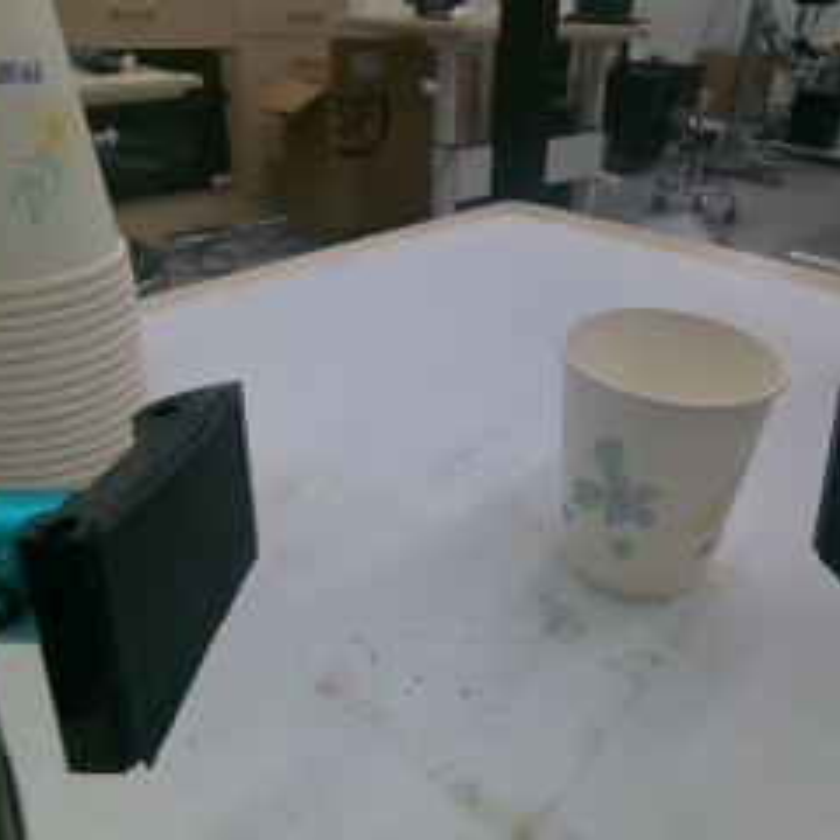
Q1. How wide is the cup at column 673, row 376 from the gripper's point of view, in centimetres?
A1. approximately 5.6 cm

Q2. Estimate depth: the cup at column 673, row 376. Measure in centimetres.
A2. approximately 26.7 cm

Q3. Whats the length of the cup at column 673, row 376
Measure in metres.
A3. approximately 0.097 m

